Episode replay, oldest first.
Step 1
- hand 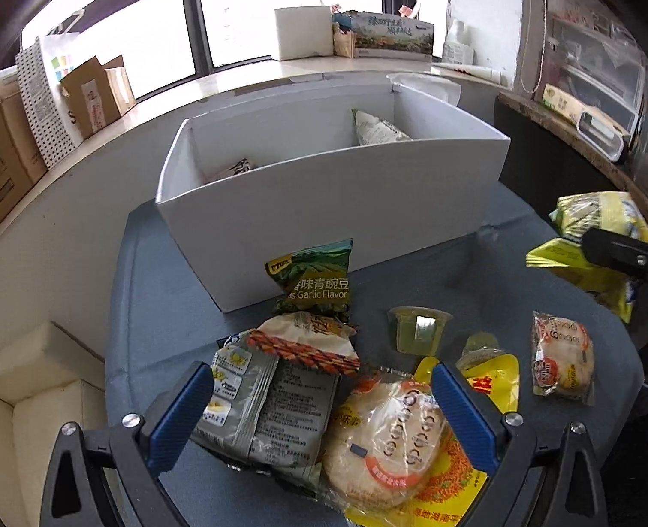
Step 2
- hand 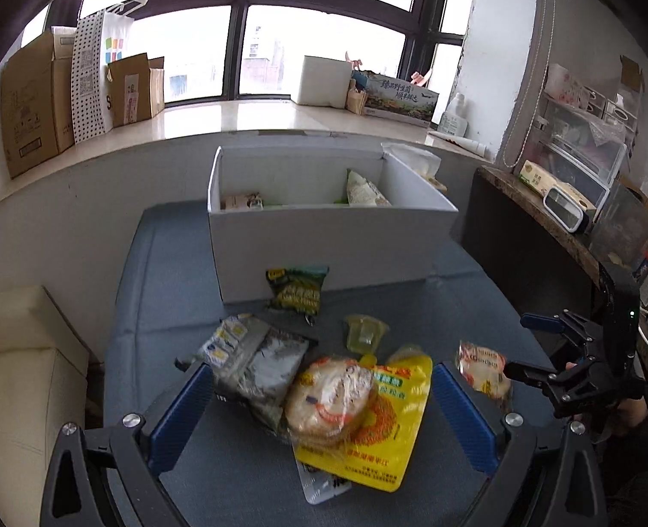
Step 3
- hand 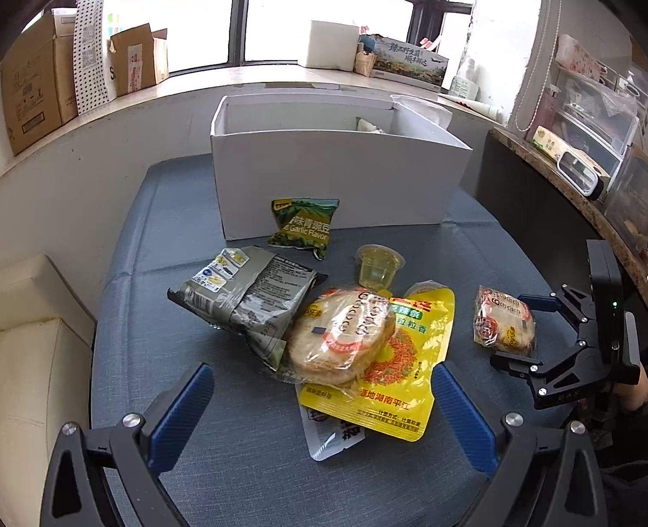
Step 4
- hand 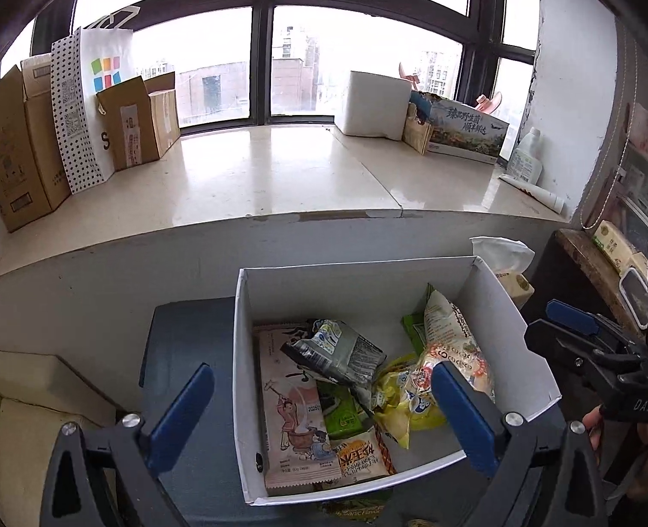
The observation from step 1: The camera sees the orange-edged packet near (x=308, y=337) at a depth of 13.7 centimeters.
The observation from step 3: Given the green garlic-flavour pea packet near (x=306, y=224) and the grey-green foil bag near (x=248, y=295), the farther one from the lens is the green garlic-flavour pea packet.
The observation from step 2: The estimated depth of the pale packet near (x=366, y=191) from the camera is 40.6 centimeters.
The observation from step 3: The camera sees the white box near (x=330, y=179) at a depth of 25.3 centimeters.
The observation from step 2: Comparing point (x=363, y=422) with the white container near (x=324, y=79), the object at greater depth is the white container near (x=324, y=79).
